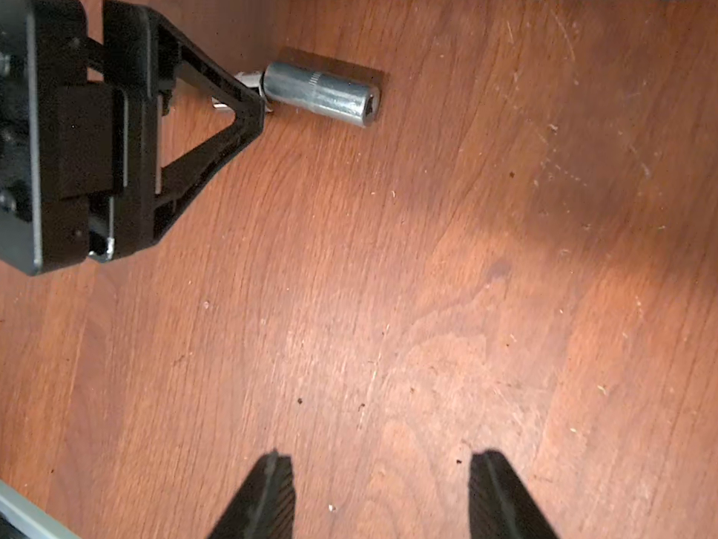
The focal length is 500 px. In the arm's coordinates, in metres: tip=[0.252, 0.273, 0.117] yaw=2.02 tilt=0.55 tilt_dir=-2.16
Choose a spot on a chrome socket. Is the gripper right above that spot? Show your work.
Chrome socket: at (323, 95)
Spot straight below the gripper: (476, 342)
Offset right in the image ≈ -0.060 m
Offset up in the image ≈ 0.092 m
Image right, in the arm's axes = (cos(yaw), sin(yaw)) = (cos(2.02), sin(2.02)) = (-0.434, 0.901)
Image up, in the arm's axes = (-sin(yaw), cos(yaw)) = (-0.901, -0.434)
Move = offset right × image right + offset up × image up = -0.060 × (-0.434, 0.901) + 0.092 × (-0.901, -0.434) = (-0.057, -0.094) m
Goal = tip + move = (0.252, 0.273) + (-0.057, -0.094) = (0.195, 0.179) m
Length of the move = √((-0.057)² + (-0.094)²) = 0.110 m
Lined up (within 0.02 m)? 0.110 ≥ 0.02, so no
